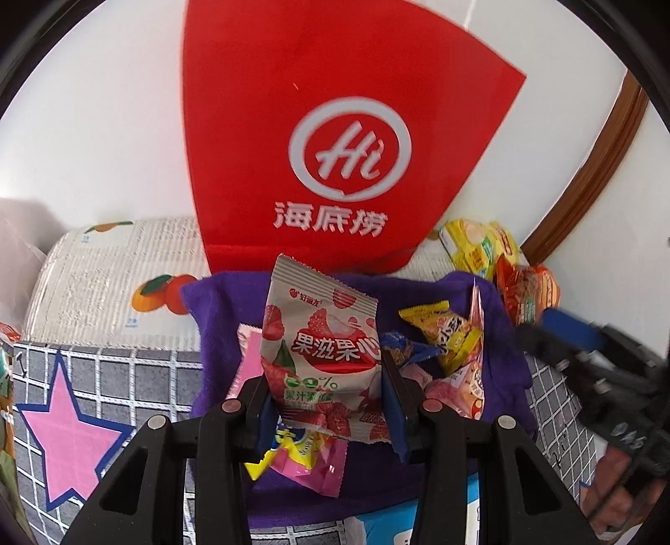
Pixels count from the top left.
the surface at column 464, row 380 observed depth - 18.9 centimetres
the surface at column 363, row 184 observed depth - 18.0 centimetres
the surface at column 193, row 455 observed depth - 6.3 centimetres
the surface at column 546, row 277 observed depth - 30.4 centimetres
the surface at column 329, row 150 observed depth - 15.1 centimetres
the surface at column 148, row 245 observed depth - 25.5 centimetres
